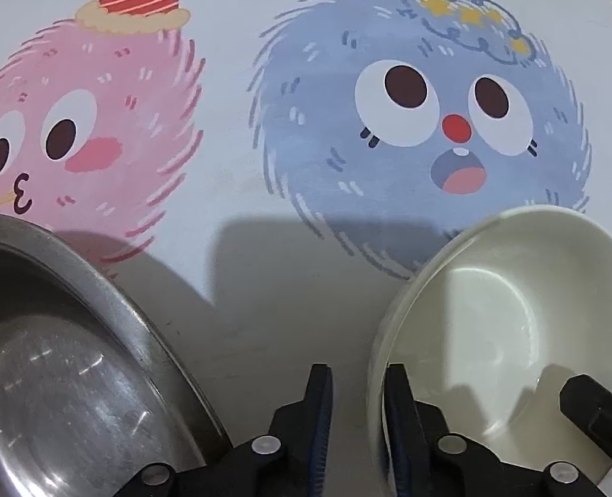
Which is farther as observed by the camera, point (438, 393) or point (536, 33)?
point (536, 33)

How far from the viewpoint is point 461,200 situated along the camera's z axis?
0.487ft

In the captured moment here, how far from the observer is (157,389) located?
8.3 centimetres

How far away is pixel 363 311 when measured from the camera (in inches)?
5.59

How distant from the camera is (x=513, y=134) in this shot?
15.3 cm

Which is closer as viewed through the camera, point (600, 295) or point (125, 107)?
point (600, 295)

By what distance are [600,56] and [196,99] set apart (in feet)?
0.835

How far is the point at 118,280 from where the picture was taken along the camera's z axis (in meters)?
0.137

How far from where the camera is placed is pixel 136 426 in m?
0.131

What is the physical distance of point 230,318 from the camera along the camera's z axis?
0.139 meters

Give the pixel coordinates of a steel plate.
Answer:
[36,387]

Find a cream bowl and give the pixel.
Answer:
(517, 328)

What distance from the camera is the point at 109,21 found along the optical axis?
0.146 m

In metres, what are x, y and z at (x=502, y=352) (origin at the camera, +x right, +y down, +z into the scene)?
(0.084, 0.044, 0.138)

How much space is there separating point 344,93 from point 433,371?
123 mm

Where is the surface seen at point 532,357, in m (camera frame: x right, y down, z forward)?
(0.101, 0.048, 0.137)

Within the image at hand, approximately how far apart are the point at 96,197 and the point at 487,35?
0.208 meters

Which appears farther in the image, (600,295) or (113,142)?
(113,142)
